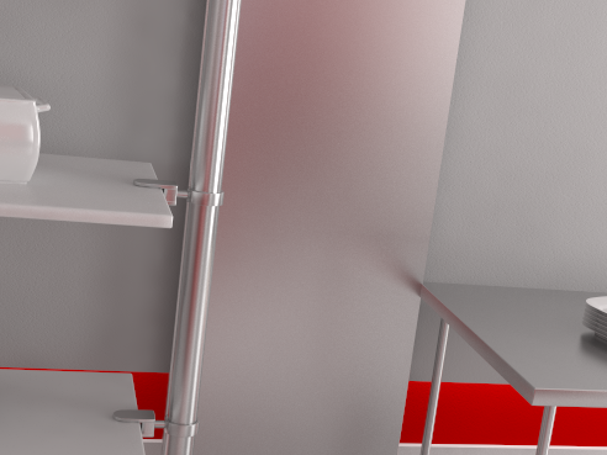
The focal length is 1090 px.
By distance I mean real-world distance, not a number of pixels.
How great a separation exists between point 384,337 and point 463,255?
296mm

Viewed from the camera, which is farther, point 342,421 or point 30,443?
point 342,421

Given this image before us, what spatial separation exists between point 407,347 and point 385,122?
57 cm

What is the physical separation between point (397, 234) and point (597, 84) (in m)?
0.65

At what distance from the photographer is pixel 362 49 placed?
8.28 ft

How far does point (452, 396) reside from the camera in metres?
3.20

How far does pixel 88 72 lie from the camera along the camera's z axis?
2.48 m

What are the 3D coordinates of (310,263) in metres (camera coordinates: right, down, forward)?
(0.02, 0.09, 2.62)

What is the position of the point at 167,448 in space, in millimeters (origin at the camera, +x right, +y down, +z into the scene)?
(-294, 479, 2382)

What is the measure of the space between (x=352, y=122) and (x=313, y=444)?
0.81 metres

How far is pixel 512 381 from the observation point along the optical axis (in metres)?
2.13

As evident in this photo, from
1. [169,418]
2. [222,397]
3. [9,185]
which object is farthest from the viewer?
[222,397]

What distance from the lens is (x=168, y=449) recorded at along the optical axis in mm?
2378

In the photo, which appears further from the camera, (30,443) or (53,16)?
(53,16)

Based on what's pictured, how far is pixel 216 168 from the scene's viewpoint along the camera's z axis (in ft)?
7.36

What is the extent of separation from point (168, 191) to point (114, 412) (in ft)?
1.65

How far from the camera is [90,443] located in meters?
2.22

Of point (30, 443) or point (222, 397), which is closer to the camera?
point (30, 443)

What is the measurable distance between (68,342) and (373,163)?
837 millimetres

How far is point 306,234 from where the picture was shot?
260 centimetres

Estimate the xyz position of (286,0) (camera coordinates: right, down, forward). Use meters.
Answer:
(-0.04, -0.51, 2.46)

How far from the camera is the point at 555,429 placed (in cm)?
331

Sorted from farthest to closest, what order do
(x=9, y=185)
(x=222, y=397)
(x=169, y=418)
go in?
1. (x=222, y=397)
2. (x=169, y=418)
3. (x=9, y=185)
